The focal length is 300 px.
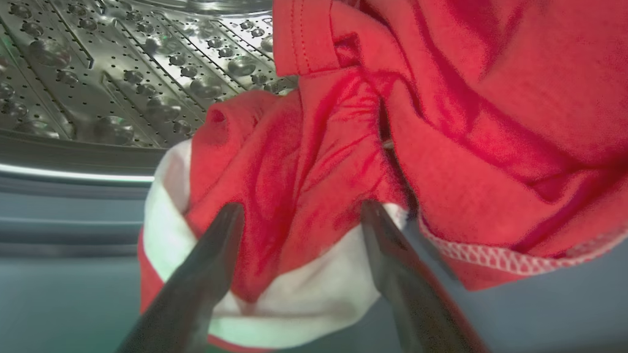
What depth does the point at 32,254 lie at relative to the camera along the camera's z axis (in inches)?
3.94

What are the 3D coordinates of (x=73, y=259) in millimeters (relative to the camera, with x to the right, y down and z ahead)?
(-90, 31, 106)

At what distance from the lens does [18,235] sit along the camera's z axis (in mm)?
101

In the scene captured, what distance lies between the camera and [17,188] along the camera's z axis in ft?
0.354

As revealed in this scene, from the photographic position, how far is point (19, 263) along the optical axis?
0.317 ft

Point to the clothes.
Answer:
[339, 150]

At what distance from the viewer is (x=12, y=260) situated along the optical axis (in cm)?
9.6

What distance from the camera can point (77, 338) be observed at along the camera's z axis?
91 millimetres

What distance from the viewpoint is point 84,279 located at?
103 millimetres

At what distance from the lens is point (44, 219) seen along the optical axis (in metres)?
0.108
